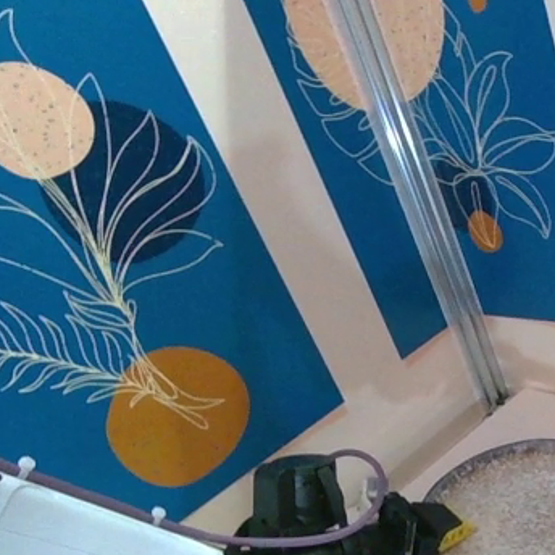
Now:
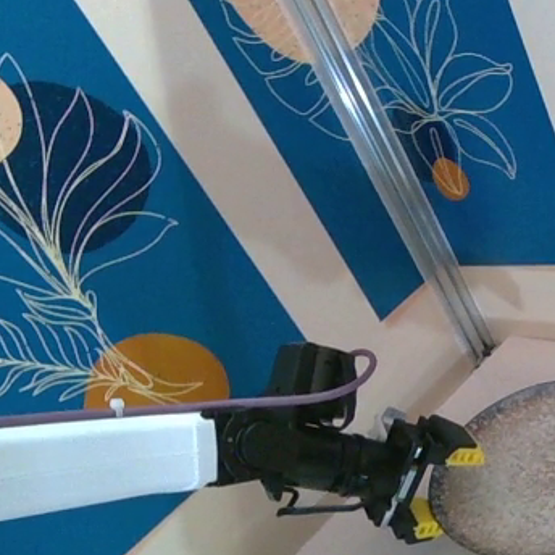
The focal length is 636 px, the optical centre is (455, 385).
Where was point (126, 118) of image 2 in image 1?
[189, 143]
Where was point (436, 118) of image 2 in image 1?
[478, 173]
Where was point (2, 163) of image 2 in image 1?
[69, 172]
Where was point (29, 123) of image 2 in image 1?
[100, 138]
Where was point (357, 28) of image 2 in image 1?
[414, 83]
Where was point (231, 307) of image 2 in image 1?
[261, 330]
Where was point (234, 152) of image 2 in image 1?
[284, 184]
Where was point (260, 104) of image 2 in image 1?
[314, 142]
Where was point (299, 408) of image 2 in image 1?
moved
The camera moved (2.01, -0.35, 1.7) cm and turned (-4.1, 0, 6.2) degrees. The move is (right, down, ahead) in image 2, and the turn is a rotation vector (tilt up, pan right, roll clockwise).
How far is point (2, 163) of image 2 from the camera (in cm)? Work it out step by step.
Same point in image 1: (69, 172)
Lens distortion: too large to triangulate
Depth ≈ 59.0 cm
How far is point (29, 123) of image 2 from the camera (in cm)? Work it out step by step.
Same point in image 1: (100, 138)
Lens distortion: small
With the camera's turn undone = (100, 138) rotated by (4.1, 0, -6.2) degrees = (62, 126)
Parallax in x = 62 - 29 = 33 px
Pixels from centre = 62 - 455 = -393 px
Depth = (focal length * move right - pixels from centre * move ahead) / parallax = (636 * 2.01 - (-393) * 1.7) / 33 = (1278.36 - (-668.1)) / 33 = 1946.46 / 33 = 59.0 cm
